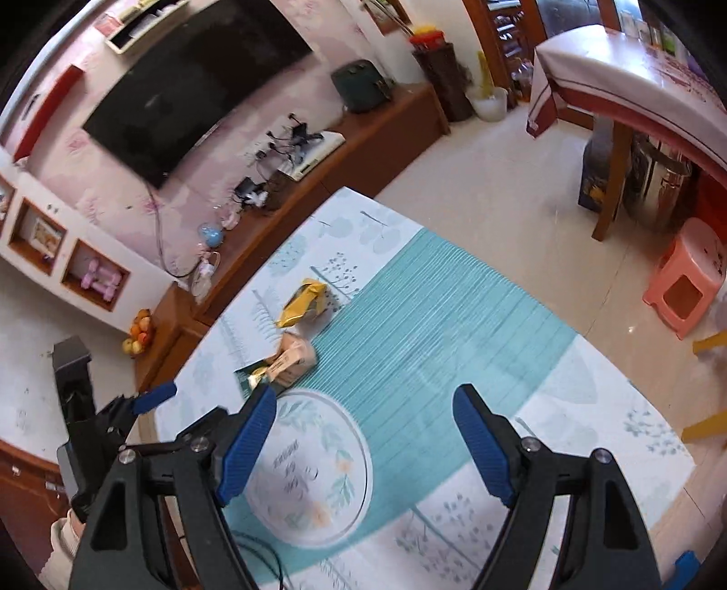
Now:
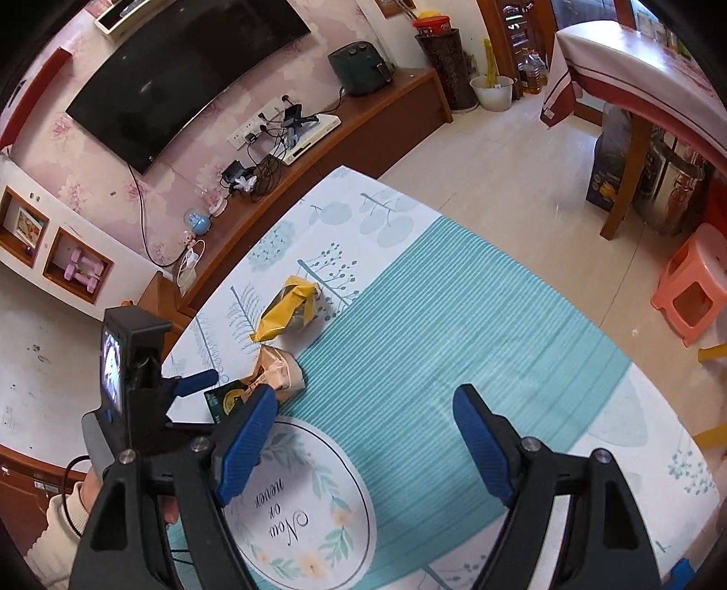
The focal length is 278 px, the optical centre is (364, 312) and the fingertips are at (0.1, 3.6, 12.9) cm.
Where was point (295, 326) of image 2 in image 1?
[309, 317]
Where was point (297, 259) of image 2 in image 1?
[310, 265]
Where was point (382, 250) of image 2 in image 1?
[377, 256]
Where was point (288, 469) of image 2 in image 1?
[302, 431]
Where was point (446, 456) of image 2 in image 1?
[426, 408]
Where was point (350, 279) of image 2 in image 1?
[352, 280]
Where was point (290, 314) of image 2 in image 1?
[306, 306]
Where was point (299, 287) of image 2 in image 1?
[313, 285]
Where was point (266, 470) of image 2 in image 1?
[284, 434]
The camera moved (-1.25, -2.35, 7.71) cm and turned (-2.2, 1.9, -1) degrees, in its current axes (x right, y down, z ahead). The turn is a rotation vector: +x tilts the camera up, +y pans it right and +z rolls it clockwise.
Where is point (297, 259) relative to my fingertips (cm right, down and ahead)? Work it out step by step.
Same point in image 1: (310, 265)
Lens distortion: small
With the camera's turn undone = (310, 265) rotated by (2.2, -1.9, 1) degrees = (301, 253)
Shift in y = 253 − 259 = -6 px, too small to triangulate
Depth ≈ 33.7 cm
Right of the camera ≈ -8.4 cm
Down from the camera ≈ -6.7 cm
From the fingertips = (right, down, depth) − fingertips = (-8.4, -6.7, 33.7) − (0.1, 3.6, 12.9) = (-8.5, -10.3, 20.8) cm
Between the fingers? no
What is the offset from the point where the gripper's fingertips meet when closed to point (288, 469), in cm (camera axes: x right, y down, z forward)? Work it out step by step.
Same point in image 1: (302, 431)
Lens distortion: too large to triangulate
Depth ≈ 23.2 cm
Right of the camera ≈ -7.4 cm
Down from the camera ≈ 15.2 cm
From the fingertips = (right, down, depth) − fingertips = (-7.4, 15.2, 23.2) − (0.1, 3.6, 12.9) = (-7.5, 11.6, 10.3) cm
Between the fingers? no
